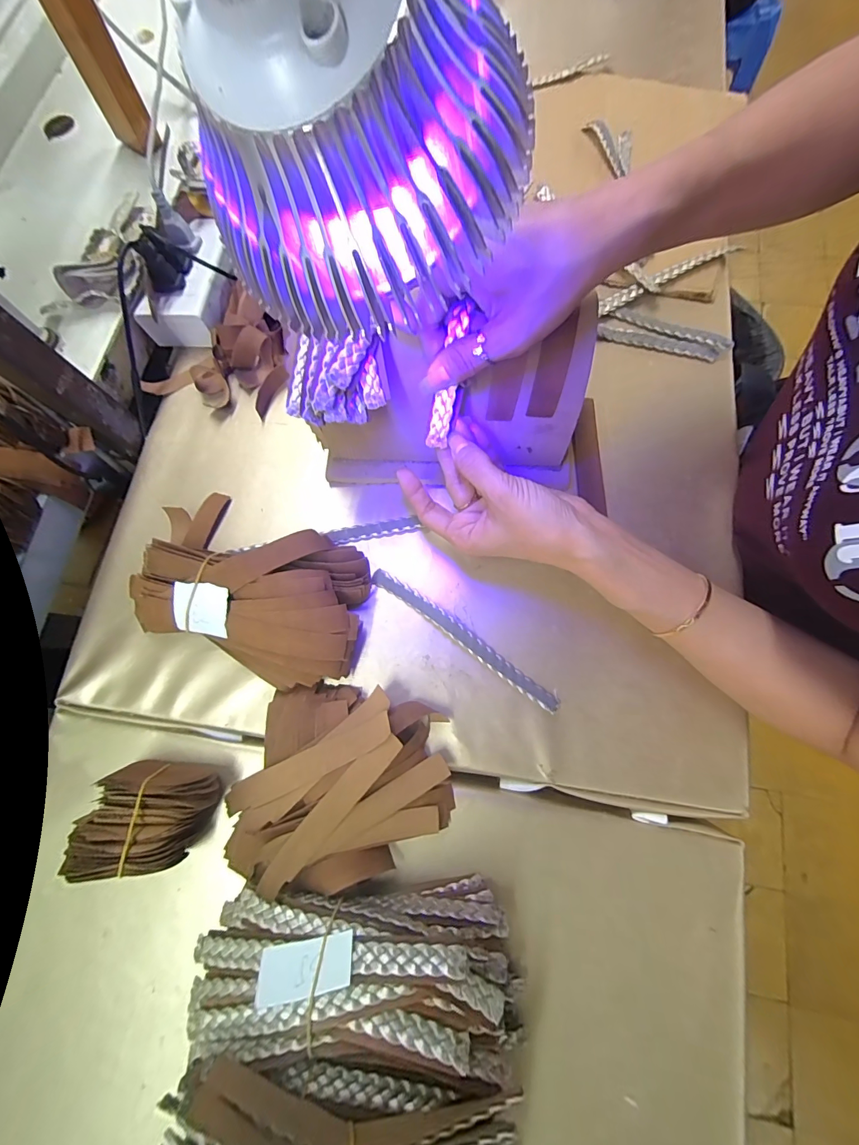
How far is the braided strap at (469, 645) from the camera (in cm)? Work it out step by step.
Opposite edges: (374, 571), (559, 706)
Real span ≈ 18.0 cm
Span in the image = √((559 - 374)² + (706 - 571)²) = 229 px
Focal length ≈ 410 px
Depth = focal length × real span / span in the image = 410 × 18.0 / 229 = 32.2 cm
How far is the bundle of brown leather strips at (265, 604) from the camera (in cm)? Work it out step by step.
Opposite edges: (146, 547), (359, 636)
Real span ≈ 17.9 cm
Span in the image = √((359 - 146)² + (636 - 547)²) = 231 px
Depth = focal length × real span / span in the image = 410 × 17.9 / 231 = 31.8 cm
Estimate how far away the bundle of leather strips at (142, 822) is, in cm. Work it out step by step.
Opposite edges: (58, 874), (220, 775)
Real span ≈ 12.9 cm
Span in the image = √((220 - 58)² + (874 - 775)²) = 190 px
Depth = focal length × real span / span in the image = 410 × 12.9 / 190 = 27.8 cm
